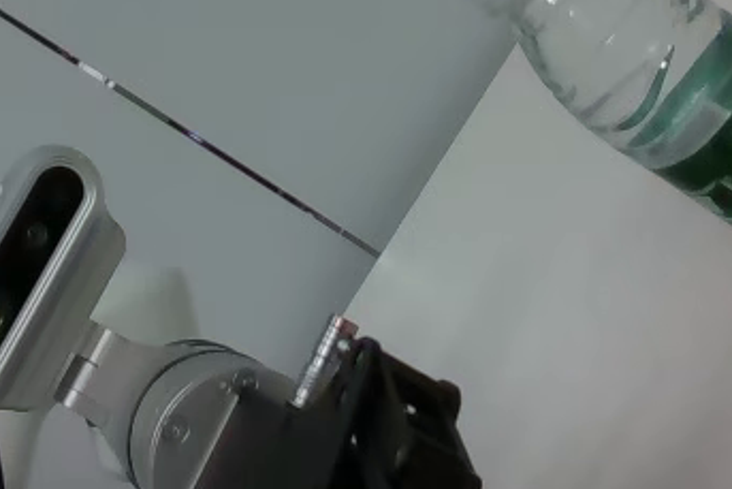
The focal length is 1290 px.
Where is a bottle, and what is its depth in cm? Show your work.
Pixel: (637, 52)
Endpoints: (635, 158), (730, 16)
Size in the image = sqrt((730 - 635)^2 + (158 - 16)^2) = 171 px
Actual size ≈ 5.7 cm
Distance from the camera = focal length * actual size / size in the image = 1290 * 5.7 / 171 = 43.0 cm
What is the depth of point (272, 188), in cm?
88.8
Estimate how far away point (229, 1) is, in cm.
86.8
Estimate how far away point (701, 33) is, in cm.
43.0
